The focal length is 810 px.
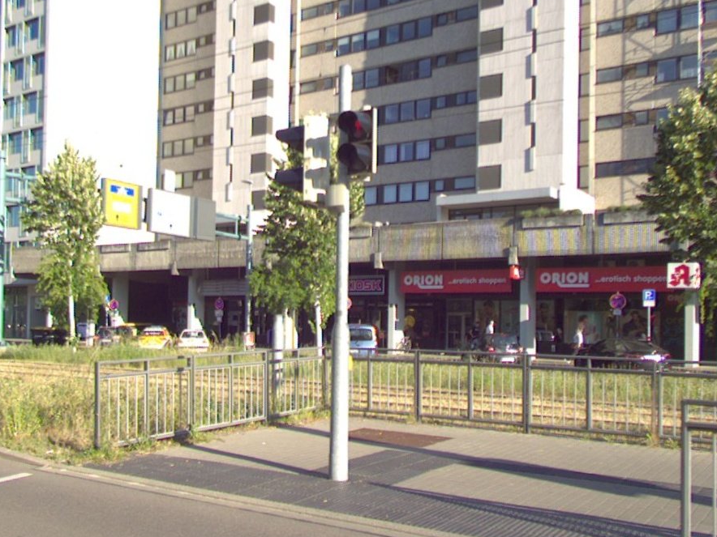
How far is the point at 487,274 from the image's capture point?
40.9 m

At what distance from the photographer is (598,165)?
5058 cm

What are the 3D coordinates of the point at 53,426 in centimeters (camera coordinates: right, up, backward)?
(-362, -182, -923)

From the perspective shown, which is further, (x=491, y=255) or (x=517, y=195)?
(x=517, y=195)

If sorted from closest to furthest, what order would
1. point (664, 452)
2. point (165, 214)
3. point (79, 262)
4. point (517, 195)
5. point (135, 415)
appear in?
point (135, 415)
point (664, 452)
point (79, 262)
point (165, 214)
point (517, 195)

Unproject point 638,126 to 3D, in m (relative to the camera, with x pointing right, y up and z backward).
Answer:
(16.03, 7.90, -49.25)

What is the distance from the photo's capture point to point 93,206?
2765cm

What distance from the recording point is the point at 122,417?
9266mm

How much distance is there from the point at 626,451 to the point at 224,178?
55272 millimetres

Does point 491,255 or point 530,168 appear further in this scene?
point 530,168

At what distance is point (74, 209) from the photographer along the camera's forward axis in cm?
2756

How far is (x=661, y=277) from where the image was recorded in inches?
1456

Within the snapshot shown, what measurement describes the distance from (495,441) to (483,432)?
0.44m

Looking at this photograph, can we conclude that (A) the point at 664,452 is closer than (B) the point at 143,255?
Yes

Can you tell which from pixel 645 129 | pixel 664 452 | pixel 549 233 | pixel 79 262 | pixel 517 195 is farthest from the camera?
pixel 645 129

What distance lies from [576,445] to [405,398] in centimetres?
646

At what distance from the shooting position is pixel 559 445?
928 cm

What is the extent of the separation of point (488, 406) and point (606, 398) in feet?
11.3

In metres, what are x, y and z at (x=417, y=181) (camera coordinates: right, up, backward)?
(3.86, 5.75, -56.34)

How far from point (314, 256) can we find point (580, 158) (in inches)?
1279

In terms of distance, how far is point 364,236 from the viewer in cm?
4289

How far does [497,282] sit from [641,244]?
282 inches

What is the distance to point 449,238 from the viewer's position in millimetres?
40482
